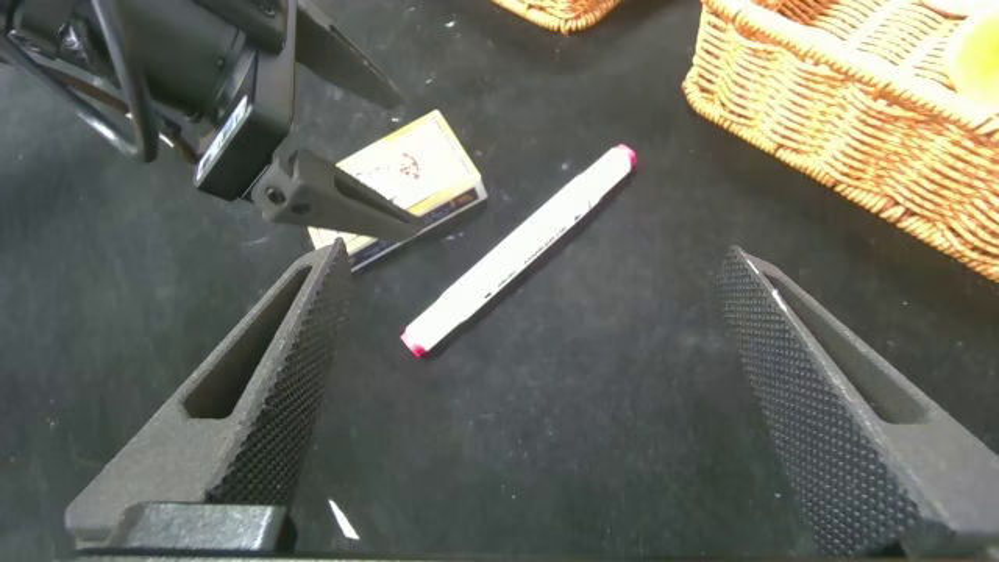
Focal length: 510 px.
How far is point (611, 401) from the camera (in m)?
0.220
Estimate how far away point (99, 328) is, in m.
0.301
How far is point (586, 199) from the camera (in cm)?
25.5
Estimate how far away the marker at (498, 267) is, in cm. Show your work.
Real span ≈ 15.0 cm
Edges: (408, 347), (631, 150)
Span in the image = √((631 − 408)² + (347 − 150)²) = 298 px
Depth = focal length × real span ÷ span in the image = 510 × 15.0 ÷ 298 = 25.7 cm
